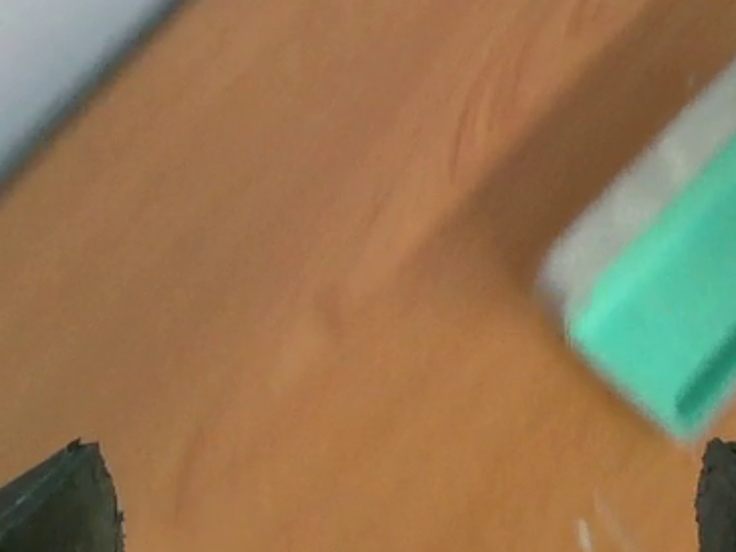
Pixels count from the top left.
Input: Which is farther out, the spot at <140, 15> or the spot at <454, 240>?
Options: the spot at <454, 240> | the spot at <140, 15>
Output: the spot at <140, 15>
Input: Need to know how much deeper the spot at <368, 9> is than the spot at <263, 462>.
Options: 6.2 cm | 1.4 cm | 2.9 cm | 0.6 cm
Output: 6.2 cm
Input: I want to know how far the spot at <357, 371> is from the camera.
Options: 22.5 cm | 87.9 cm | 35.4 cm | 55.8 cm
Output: 35.4 cm
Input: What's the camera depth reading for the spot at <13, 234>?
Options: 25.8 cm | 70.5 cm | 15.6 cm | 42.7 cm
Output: 42.7 cm
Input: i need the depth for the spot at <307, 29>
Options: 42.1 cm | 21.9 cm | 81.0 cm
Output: 42.1 cm
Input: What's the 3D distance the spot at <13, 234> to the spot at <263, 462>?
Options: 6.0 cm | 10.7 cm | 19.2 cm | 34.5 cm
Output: 19.2 cm
